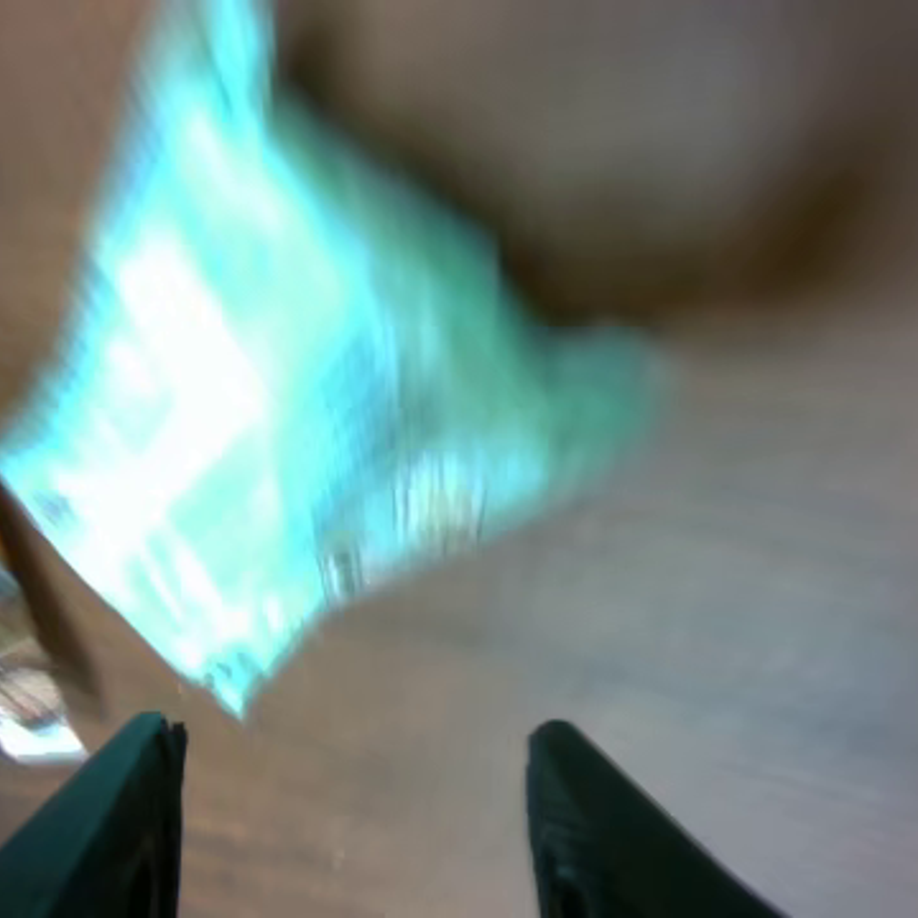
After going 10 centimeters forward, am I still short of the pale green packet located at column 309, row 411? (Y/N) N.
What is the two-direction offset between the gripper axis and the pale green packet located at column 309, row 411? Left 1.0 centimeters and up 2.7 centimeters.
